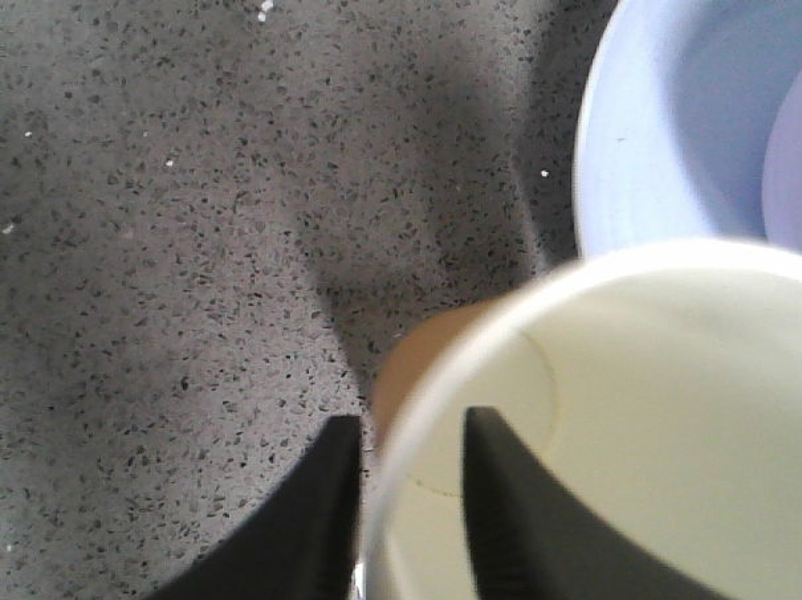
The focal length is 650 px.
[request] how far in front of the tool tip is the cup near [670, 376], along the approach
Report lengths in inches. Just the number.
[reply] 0.9
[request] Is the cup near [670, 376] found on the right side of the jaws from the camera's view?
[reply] yep
